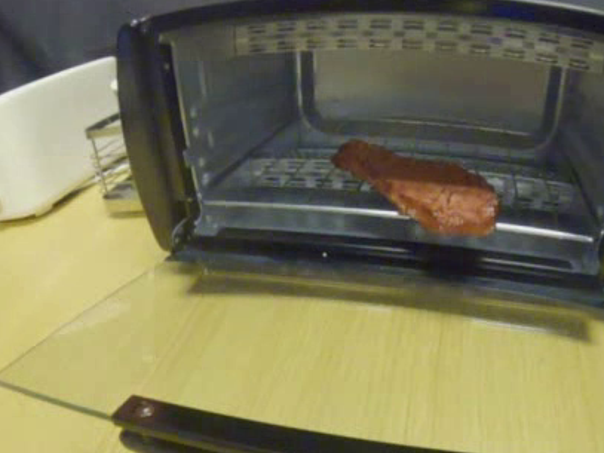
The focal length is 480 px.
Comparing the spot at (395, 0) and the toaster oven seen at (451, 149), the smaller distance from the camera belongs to the spot at (395, 0).
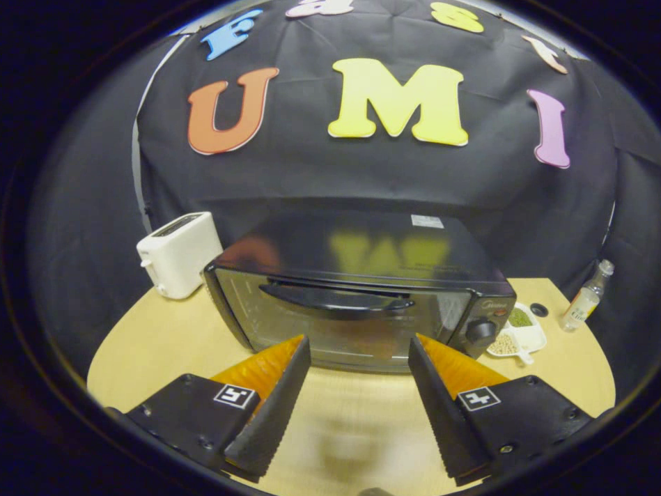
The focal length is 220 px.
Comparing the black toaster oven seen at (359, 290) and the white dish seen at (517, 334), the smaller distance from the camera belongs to the black toaster oven.
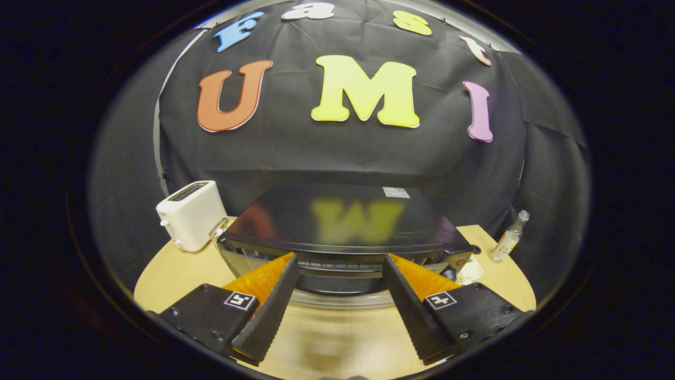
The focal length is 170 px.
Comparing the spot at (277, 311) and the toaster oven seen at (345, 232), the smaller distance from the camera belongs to the spot at (277, 311).
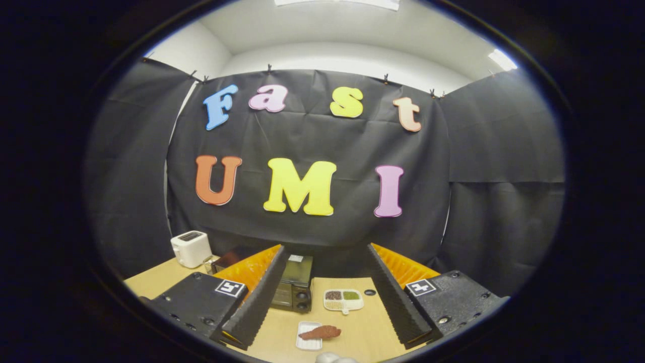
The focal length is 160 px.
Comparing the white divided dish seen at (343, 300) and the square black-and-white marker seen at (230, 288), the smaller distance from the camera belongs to the square black-and-white marker.
